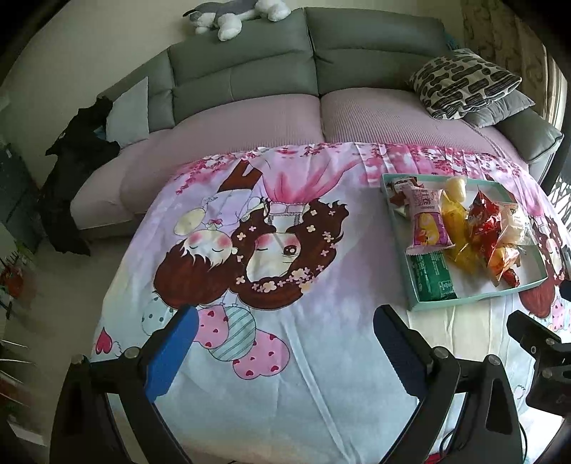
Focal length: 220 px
### From the surface at x=347, y=211, how far is the surface at x=150, y=379 in millimetres?
328 millimetres

### From the surface at x=228, y=340, how far is the surface at x=298, y=421 in millimetres?
128 millimetres

### From the surface at x=263, y=359, how far is the surface at x=169, y=307 in millimetres?
156 millimetres

### Would you say the surface at x=181, y=197 or the surface at x=298, y=421 is farther from the camera?
the surface at x=181, y=197

### Give me the depth of the surface at x=169, y=307. Answer in millimetres.
276 millimetres

### Which is closer to where the photo was taken from, the surface at x=263, y=359 or the surface at x=150, y=379?
the surface at x=150, y=379

### Can you tell how far the surface at x=228, y=340 is from the camera in millimetres?
244 millimetres

